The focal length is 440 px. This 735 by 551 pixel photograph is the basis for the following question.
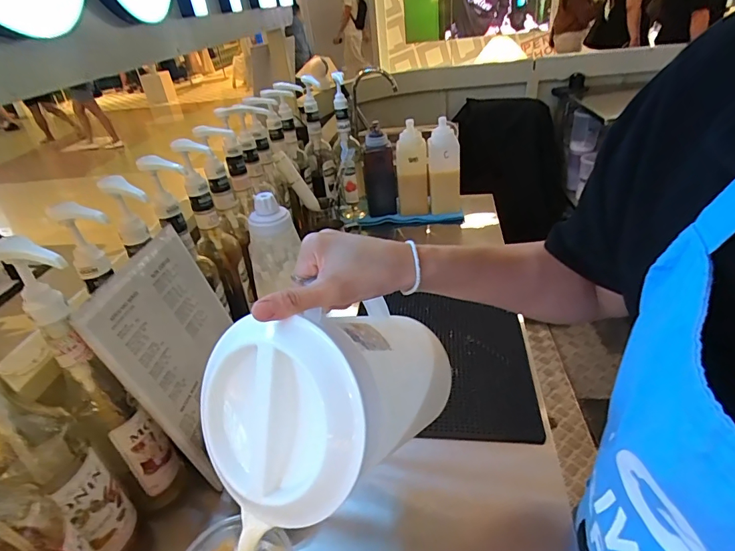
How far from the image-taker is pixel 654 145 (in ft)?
0.83

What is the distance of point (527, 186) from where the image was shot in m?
2.13

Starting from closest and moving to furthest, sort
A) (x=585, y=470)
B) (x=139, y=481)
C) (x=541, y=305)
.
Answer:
(x=541, y=305) < (x=139, y=481) < (x=585, y=470)

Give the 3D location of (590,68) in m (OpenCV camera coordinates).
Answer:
(1.030, -0.955, 2.027)

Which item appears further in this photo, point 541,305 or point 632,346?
point 541,305

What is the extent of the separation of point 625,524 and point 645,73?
2.38 metres

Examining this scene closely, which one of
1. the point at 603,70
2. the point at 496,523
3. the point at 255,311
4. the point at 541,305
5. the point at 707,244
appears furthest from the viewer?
the point at 603,70

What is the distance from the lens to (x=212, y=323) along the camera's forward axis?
61.7cm

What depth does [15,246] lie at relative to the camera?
0.36m

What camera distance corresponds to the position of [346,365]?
0.32 metres

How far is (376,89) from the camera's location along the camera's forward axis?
2075 mm

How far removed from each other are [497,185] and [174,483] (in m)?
1.93

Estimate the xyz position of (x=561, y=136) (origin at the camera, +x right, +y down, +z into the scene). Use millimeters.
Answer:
(927, -666, 2101)

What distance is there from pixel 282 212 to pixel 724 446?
61.1 cm

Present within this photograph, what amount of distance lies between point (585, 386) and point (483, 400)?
1.22m

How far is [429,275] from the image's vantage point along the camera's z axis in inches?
13.80

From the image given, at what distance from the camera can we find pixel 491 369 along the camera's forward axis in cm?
69.9

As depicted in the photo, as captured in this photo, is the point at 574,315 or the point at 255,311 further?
the point at 574,315

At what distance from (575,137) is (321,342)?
1981 millimetres

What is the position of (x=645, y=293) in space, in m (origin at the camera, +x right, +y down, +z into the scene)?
(0.170, 0.011, 0.269)

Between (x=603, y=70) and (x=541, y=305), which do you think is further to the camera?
(x=603, y=70)

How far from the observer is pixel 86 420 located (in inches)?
17.78

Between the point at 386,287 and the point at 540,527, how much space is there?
1.961 feet
